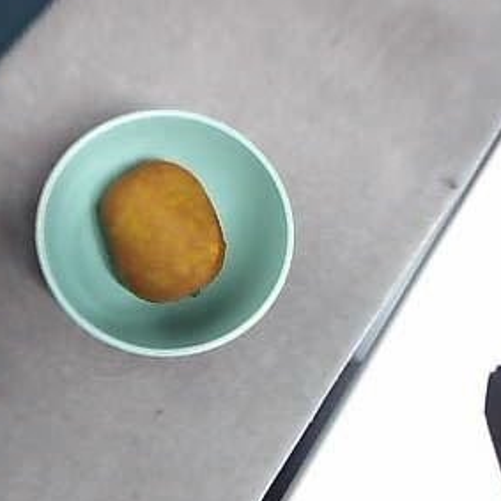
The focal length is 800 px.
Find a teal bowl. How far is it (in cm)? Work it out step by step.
Position in the image: (236, 172)
Edge pixels: (164, 110), (164, 354)
Size in the image = 354 − 110 = 244 px
True size ≈ 12.0 cm
Depth = focal length × true size / size in the image = 800 × 12.0 / 244 = 39.3 cm
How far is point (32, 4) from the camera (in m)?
0.463
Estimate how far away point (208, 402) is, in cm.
40.3
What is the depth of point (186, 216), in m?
0.389
